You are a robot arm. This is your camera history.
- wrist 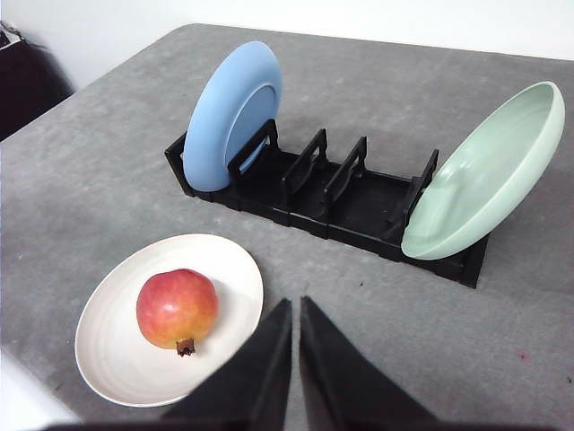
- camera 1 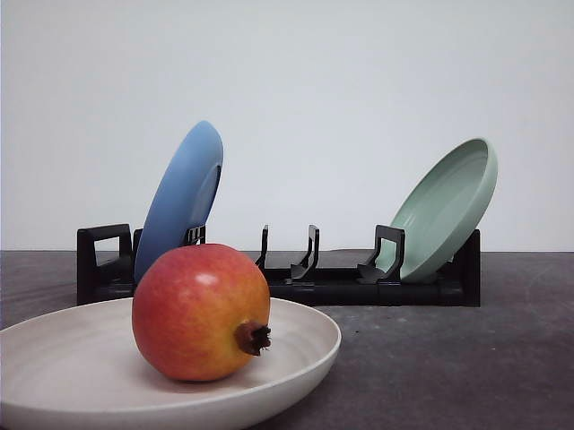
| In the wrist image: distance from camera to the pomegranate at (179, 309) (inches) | 15.0 |
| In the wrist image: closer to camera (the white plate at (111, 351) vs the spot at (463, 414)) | spot at (463, 414) |
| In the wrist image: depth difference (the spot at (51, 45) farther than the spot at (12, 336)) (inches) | 41.1 |
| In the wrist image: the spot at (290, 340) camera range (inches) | 4.0 |
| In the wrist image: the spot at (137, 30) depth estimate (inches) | 46.9 |
